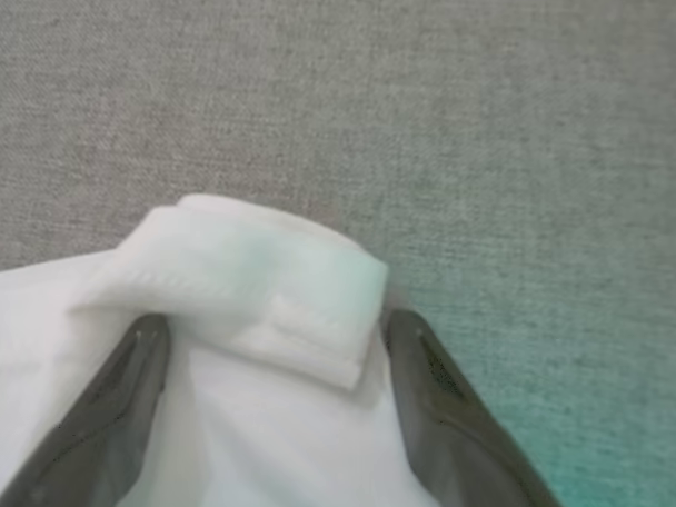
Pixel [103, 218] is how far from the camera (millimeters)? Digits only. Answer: 116
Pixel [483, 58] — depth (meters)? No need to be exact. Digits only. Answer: 0.13
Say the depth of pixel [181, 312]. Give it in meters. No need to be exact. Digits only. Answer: 0.10
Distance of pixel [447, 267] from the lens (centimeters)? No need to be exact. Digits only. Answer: 11
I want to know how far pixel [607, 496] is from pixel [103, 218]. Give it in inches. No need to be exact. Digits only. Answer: 4
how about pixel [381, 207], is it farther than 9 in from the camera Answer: Nope
